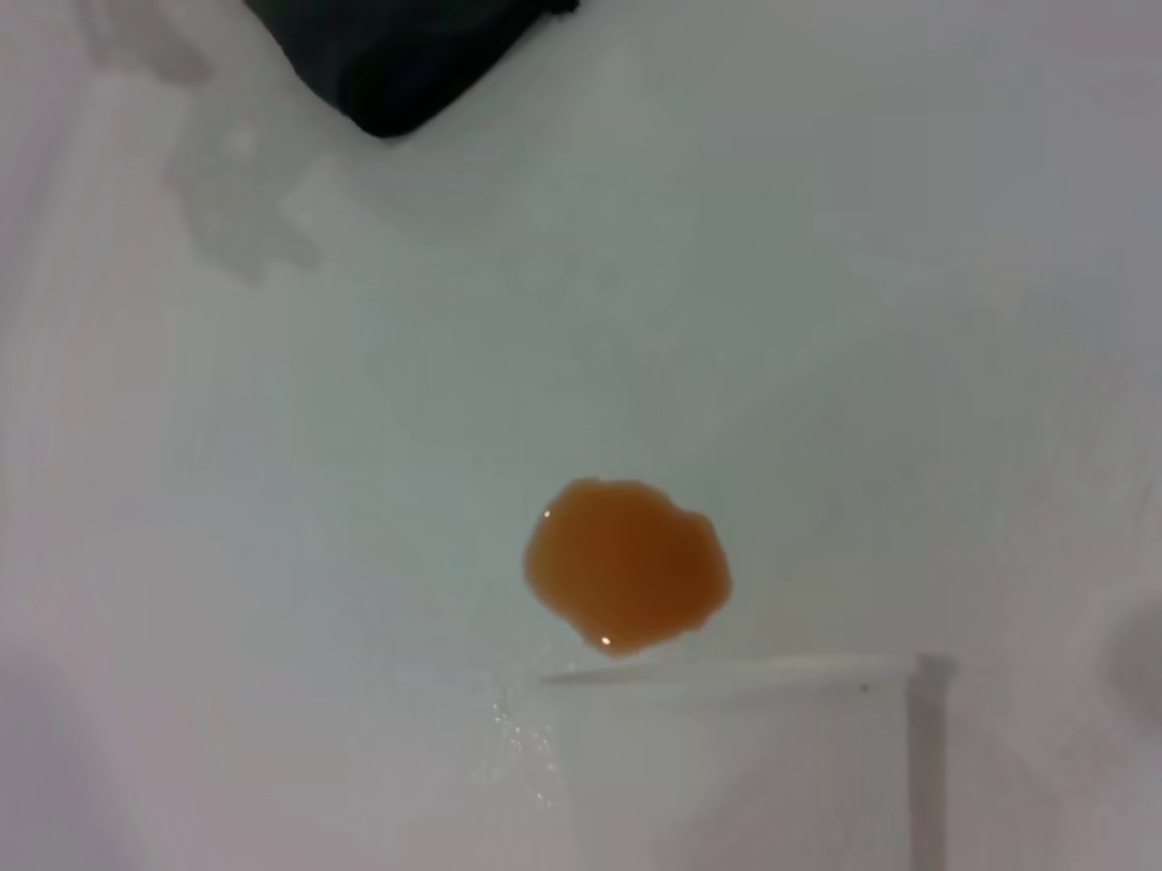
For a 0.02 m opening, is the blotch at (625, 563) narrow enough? No.
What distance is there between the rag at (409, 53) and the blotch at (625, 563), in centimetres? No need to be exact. 14 cm.
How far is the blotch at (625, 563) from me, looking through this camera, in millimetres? 263 mm.
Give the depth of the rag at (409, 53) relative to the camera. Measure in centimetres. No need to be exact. 29 cm.
